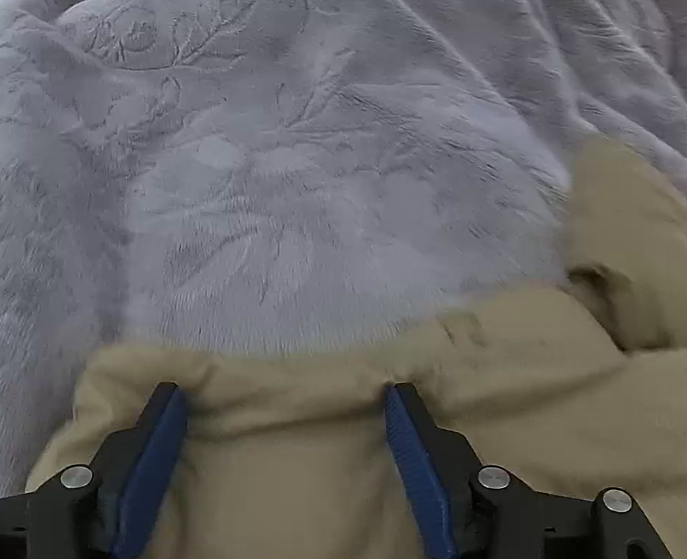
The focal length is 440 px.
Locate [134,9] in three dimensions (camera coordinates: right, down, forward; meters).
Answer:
(-0.136, -0.186, 0.233)

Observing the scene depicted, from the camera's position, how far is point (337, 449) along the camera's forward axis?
117 mm

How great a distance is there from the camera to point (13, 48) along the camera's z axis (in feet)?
0.613

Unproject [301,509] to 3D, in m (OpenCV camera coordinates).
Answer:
(-0.009, 0.062, 0.106)

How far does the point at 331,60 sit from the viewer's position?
0.240 metres

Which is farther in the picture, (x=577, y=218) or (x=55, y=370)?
(x=577, y=218)

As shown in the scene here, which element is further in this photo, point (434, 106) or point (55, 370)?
point (434, 106)

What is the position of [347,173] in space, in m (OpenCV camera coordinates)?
(0.003, -0.053, 0.219)

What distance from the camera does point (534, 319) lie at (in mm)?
149

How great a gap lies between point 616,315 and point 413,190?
0.115 metres

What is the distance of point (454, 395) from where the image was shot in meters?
0.124

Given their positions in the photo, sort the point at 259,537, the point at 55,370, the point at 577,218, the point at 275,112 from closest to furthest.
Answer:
the point at 259,537 → the point at 55,370 → the point at 577,218 → the point at 275,112

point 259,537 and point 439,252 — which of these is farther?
point 439,252

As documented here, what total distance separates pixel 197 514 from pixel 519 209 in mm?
201

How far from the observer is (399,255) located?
0.659ft

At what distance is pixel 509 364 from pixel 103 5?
329 mm

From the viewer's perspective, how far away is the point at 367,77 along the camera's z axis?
0.241m

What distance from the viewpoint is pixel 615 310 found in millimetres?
152

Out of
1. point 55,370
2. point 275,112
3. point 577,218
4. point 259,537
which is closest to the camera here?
point 259,537

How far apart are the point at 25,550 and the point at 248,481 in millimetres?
66

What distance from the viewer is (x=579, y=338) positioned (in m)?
0.144

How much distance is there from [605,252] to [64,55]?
30.0 cm

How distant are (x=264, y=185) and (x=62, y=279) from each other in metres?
0.107
